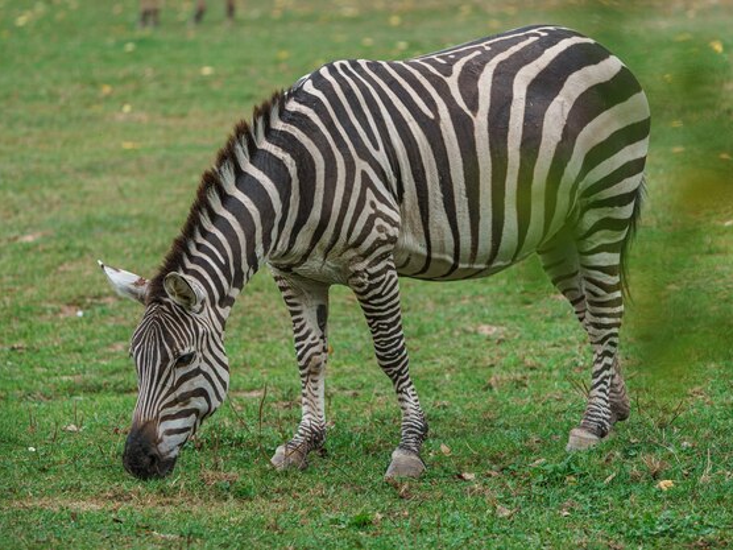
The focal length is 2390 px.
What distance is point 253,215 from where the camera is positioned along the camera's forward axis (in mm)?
11414

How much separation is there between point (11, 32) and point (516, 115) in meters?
37.2

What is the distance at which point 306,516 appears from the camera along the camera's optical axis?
1091 centimetres

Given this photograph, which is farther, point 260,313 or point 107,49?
point 107,49

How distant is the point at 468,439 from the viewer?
13.3 metres

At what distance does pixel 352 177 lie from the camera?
11.7 metres

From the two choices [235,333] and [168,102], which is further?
[168,102]

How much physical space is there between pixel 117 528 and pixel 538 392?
207 inches

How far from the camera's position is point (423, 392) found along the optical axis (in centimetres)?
1580

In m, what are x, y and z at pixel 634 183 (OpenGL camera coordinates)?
(1.45, 0.49, -12.86)

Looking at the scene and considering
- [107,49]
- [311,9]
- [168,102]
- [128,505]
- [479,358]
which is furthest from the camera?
[311,9]

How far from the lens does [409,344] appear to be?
18.2 m

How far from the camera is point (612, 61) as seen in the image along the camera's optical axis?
329 cm

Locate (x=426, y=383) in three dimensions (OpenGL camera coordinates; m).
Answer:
(0.41, -0.74, -16.23)

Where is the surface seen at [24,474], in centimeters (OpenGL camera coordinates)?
(-179, -104, -1250)

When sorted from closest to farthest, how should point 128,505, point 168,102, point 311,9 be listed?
point 128,505 → point 168,102 → point 311,9

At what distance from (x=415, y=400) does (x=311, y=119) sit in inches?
71.3

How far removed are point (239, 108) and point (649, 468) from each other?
2411cm

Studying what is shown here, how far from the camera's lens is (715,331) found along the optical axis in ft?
11.0

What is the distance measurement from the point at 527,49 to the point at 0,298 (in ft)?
30.7

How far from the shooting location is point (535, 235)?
324 inches

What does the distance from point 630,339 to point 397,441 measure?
9889 mm

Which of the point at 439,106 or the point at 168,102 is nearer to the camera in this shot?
the point at 439,106
